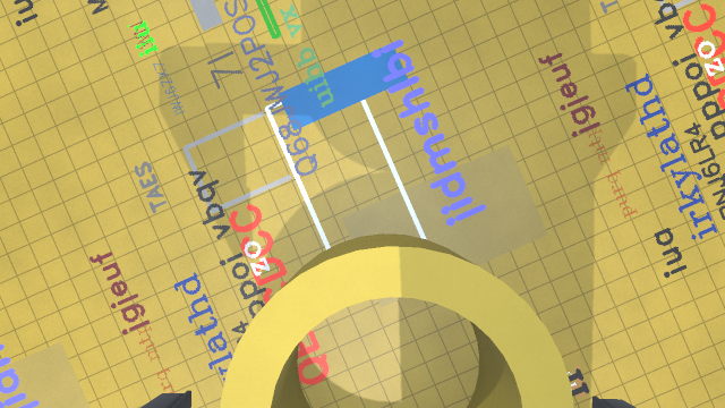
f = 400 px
Question: what depth is the spot at pixel [269, 211] at
(a) 16.9 centimetres
(b) 7.8 centimetres
Answer: (a) 16.9 centimetres

Question: Could you check if the spot at pixel [257, 214] is closer to the camera than 30 centimetres?
(a) No
(b) Yes
Answer: (b) Yes

Question: How far from the spot at pixel [269, 211] is the spot at pixel [154, 121]?
(a) 2.8 centimetres
(b) 13.3 centimetres
(c) 6.1 centimetres
(d) 29.1 centimetres
Answer: (c) 6.1 centimetres

Question: How far from the spot at pixel [15, 24] is the spot at pixel [257, 214]?
(a) 7.7 centimetres
(b) 13.0 centimetres
Answer: (b) 13.0 centimetres

Question: What's the z-distance of the spot at pixel [492, 51] from the camera?
(a) 11.5 centimetres
(b) 16.8 centimetres
Answer: (b) 16.8 centimetres

Question: The spot at pixel [92, 31] — depth?
(a) 17.0 centimetres
(b) 36.5 centimetres
Answer: (a) 17.0 centimetres

